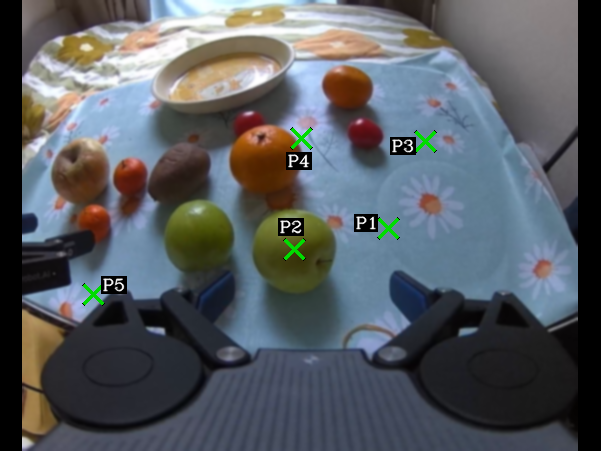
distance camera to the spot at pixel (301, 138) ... 27.2cm
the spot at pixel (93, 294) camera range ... 19.1cm
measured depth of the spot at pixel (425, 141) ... 26.7cm
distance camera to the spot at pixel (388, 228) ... 21.6cm
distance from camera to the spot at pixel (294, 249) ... 16.2cm
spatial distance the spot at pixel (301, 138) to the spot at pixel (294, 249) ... 15.1cm
